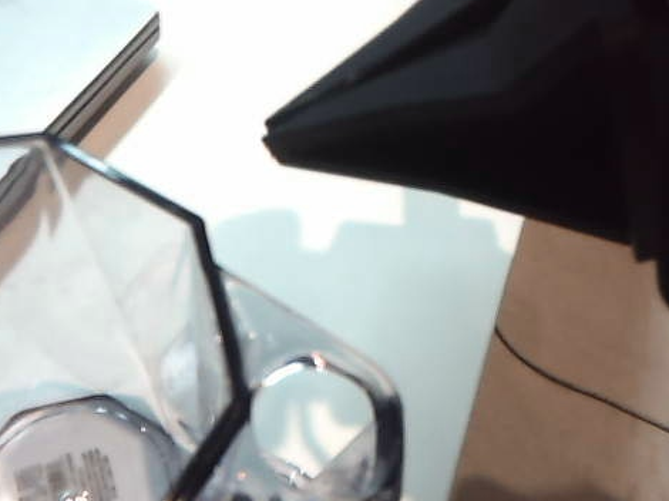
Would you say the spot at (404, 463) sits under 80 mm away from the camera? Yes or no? No
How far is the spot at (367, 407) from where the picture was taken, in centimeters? 20.2 cm
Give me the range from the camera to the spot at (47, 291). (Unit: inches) 8.0 in
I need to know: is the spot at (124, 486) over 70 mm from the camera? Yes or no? Yes
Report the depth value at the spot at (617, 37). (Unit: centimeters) 9.9 cm
